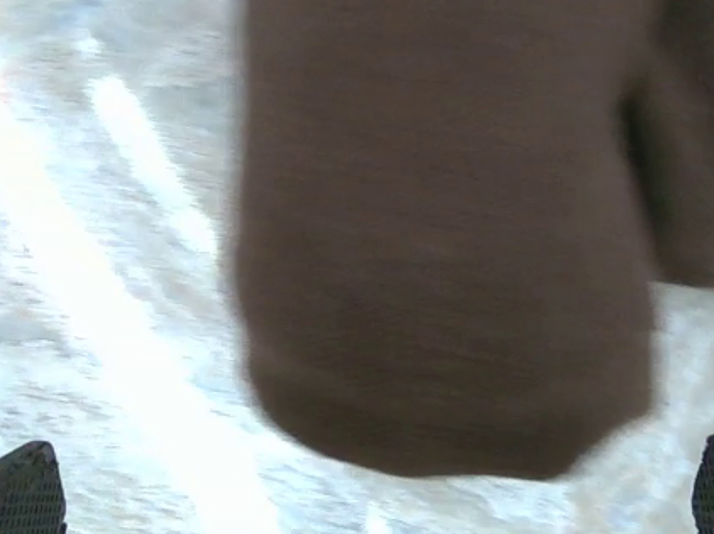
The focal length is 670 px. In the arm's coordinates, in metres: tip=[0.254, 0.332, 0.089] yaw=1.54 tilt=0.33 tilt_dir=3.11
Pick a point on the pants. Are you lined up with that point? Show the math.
Pants: pixel (444, 164)
Where the gripper would land: (378, 454)
Offset right in the picture ≈ 0.010 m
Offset up in the picture ≈ 0.044 m
Picture right, in the arm's axes = (cos(yaw), sin(yaw)) = (cos(1.54), sin(1.54)) = (0.031, 1.000)
Picture up, in the arm's axes = (-sin(yaw), cos(yaw)) = (-1.000, 0.031)
Move = offset right × picture right + offset up × picture up = 0.010 × (0.031, 1.000) + 0.044 × (-1.000, 0.031) = (-0.044, 0.011) m
Target = tip + move = (0.254, 0.332) + (-0.044, 0.011) = (0.210, 0.343) m
Distance to move = √((-0.044)² + 0.011²) = 0.045 m
Lined up (within 0.02 m)? 0.045 ≥ 0.02, so no
